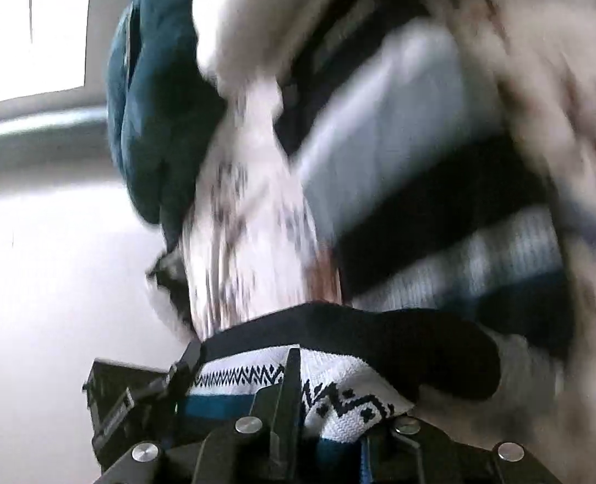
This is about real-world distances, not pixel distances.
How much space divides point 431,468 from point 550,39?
244 mm

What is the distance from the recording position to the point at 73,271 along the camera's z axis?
1636 mm

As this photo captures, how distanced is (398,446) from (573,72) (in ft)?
0.75

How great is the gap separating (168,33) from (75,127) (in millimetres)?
1620

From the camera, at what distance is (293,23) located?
30.7 cm

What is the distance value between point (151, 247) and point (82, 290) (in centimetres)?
51.1

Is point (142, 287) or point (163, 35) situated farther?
point (142, 287)

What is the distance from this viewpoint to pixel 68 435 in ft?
3.91

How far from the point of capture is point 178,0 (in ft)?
1.80

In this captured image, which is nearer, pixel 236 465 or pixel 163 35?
pixel 236 465

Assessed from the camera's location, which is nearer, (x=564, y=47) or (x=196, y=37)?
(x=564, y=47)

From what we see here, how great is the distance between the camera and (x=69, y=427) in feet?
4.00

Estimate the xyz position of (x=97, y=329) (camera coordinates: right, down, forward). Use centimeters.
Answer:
(-110.5, 44.6, 155.3)

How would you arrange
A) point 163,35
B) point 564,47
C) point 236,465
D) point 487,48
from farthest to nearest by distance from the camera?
point 163,35 > point 487,48 > point 564,47 > point 236,465

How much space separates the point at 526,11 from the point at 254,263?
502 millimetres

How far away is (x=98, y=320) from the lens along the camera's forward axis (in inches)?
62.28

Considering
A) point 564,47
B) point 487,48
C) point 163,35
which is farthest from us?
point 163,35

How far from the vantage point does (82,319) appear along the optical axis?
1.53 m

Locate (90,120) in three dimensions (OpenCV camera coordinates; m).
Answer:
(-1.257, -0.747, 1.657)

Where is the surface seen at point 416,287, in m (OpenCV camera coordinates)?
(0.079, 0.030, 0.213)

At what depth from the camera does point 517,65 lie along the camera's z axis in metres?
0.17

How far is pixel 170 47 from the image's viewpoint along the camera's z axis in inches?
20.74

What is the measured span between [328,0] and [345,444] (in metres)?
0.36
